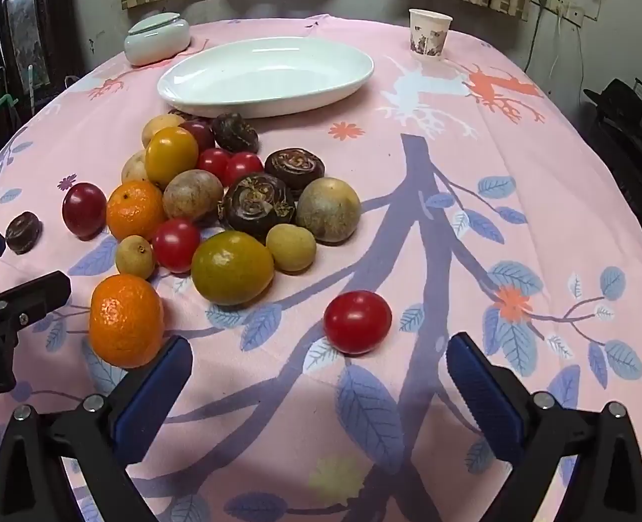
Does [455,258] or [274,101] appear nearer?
[455,258]

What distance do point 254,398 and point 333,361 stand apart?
0.140 feet

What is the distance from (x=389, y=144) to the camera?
0.827 ft

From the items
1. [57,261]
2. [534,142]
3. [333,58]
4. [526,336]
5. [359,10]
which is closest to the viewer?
[526,336]

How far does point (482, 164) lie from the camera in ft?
0.781

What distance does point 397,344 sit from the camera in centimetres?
15.1

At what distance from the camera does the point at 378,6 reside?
801mm

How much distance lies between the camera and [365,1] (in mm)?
791

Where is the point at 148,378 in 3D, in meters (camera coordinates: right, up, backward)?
(-0.049, -0.034, -0.073)

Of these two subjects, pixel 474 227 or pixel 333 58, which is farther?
pixel 333 58

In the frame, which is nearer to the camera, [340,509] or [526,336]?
[340,509]

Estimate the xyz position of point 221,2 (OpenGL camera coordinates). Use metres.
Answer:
(-0.387, 0.993, -0.823)

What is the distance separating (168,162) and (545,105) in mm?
482

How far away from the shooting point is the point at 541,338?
0.472ft

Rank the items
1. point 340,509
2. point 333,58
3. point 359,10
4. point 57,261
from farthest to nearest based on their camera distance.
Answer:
point 359,10, point 333,58, point 57,261, point 340,509

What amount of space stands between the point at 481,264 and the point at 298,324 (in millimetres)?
121

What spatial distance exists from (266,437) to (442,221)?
0.172 meters

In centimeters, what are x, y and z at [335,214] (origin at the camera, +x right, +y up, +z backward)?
(0.8, 2.7, -17.4)

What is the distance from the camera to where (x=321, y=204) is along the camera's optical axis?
0.176m

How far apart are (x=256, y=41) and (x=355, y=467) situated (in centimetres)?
50.7

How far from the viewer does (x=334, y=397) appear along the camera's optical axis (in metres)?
0.135

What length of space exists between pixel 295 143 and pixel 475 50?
1.706 feet

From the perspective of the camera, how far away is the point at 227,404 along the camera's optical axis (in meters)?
0.131
